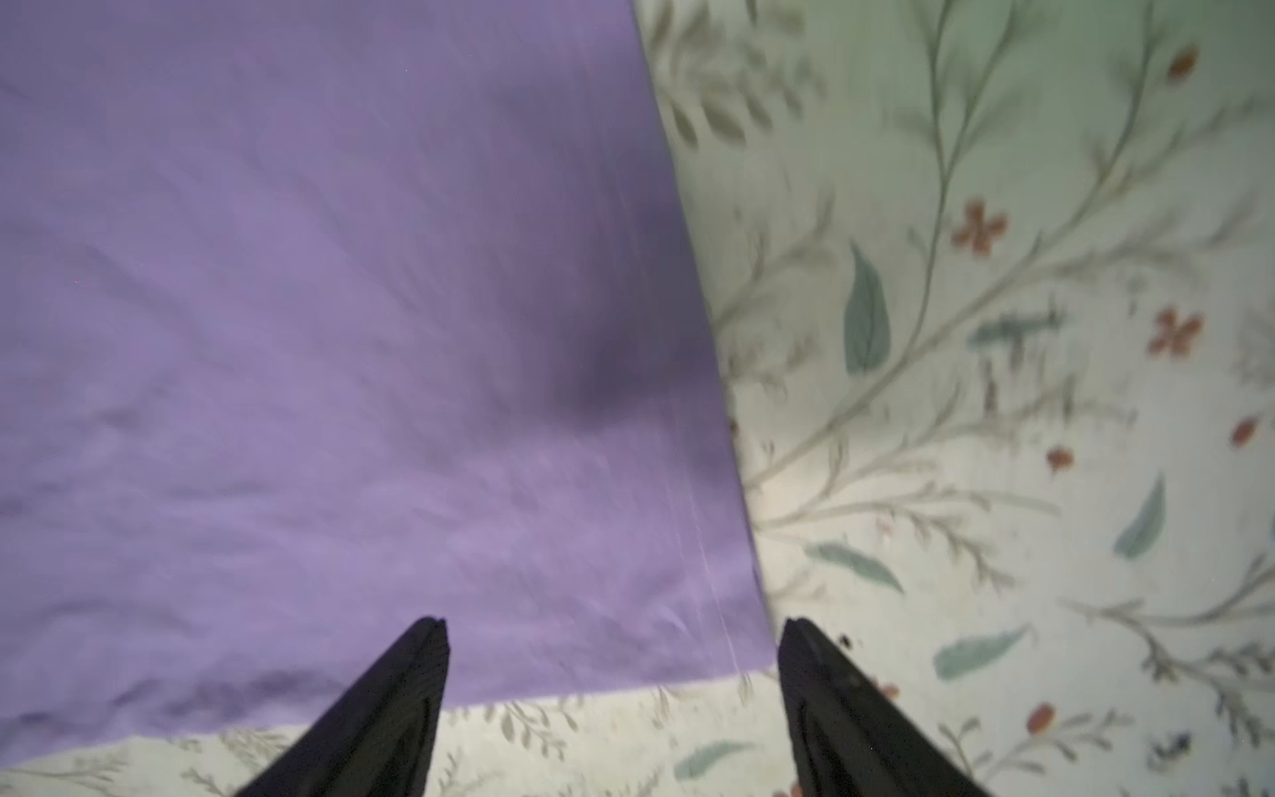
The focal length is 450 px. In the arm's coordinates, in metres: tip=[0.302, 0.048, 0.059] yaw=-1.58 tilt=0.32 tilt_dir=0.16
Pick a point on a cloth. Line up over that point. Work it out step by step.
Cloth: pixel (360, 383)
Where the gripper would land: (618, 531)
Error right in the image ≈ -0.078 m
Error up in the image ≈ 0.045 m
Image right, in the arm's axes = (cos(yaw), sin(yaw)) = (cos(-1.58), sin(-1.58)) = (-0.009, -1.000)
Image up, in the arm's axes = (-sin(yaw), cos(yaw)) = (1.000, -0.009)
Move = error right * image right + error up * image up = -0.078 * (-0.009, -1.000) + 0.045 * (1.000, -0.009) = (0.046, 0.078) m
Goal = tip + move = (0.302, 0.048) + (0.046, 0.078) = (0.348, 0.126) m
Length of the move = sqrt(0.046^2 + 0.078^2) = 0.091 m
Lined up before moving (within 0.02 m)? 0.091 >= 0.02, so no
